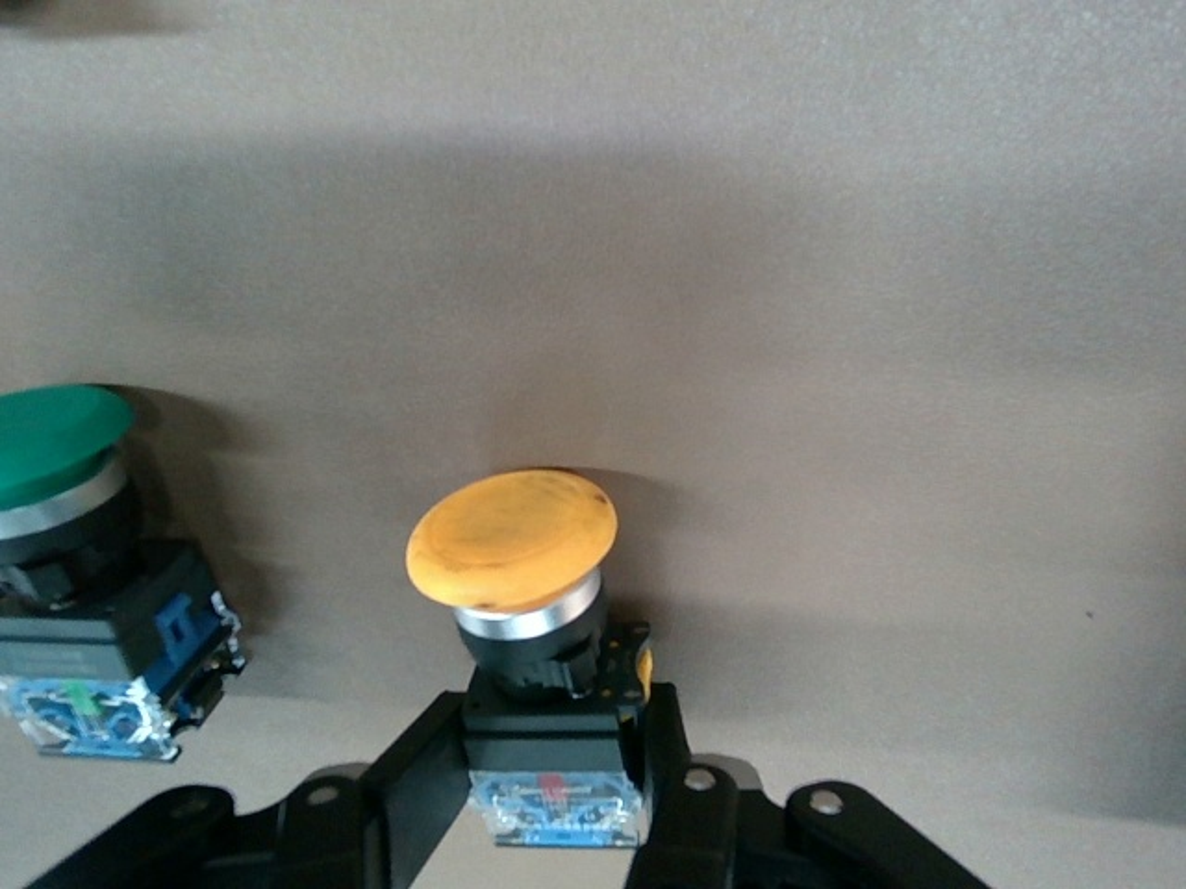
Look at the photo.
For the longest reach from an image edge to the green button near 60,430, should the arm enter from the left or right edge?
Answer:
right
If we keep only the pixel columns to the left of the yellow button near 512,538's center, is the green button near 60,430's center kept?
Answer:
yes
